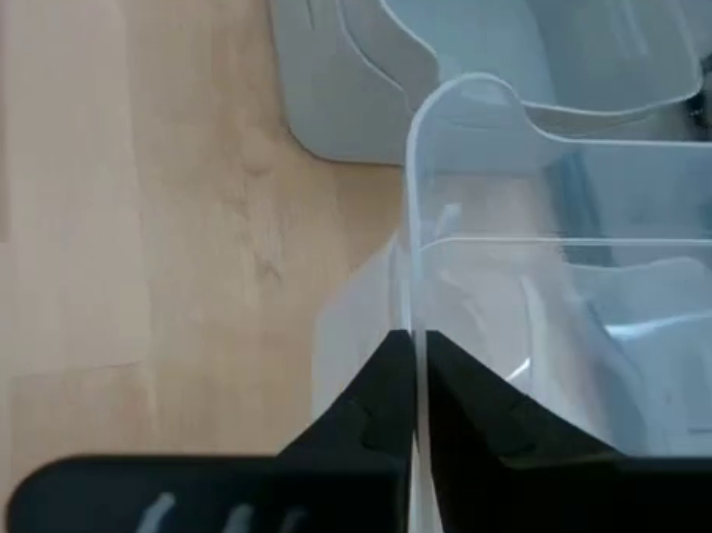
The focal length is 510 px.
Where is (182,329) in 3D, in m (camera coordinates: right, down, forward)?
(-0.069, 0.025, 0.204)

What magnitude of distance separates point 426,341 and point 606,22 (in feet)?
0.93

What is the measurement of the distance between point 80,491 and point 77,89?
8.56 inches

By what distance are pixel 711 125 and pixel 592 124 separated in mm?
2582

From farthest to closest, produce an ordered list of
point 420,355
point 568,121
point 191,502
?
point 568,121, point 420,355, point 191,502

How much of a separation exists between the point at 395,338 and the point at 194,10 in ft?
0.71

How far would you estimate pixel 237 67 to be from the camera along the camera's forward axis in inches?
9.73

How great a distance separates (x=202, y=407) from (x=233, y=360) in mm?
22

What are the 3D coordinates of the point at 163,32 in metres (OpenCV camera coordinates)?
(-0.089, -0.109, 0.234)

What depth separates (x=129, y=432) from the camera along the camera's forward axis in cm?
18.5

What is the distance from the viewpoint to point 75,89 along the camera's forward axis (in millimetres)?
209

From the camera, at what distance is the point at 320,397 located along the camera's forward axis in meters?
0.22

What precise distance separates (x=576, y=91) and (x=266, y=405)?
259 millimetres

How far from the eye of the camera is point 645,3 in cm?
27.3

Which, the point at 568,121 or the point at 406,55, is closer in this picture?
the point at 406,55

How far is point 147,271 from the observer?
0.20 metres

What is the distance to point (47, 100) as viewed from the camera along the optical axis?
203mm

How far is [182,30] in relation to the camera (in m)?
0.24

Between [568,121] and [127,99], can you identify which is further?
[568,121]

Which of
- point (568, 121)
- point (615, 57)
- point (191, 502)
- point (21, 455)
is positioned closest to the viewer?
point (191, 502)

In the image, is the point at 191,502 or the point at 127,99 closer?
the point at 191,502

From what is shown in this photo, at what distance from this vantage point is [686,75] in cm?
24.7

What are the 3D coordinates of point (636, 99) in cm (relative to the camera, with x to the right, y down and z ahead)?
(15.1, -9.0, 27.1)
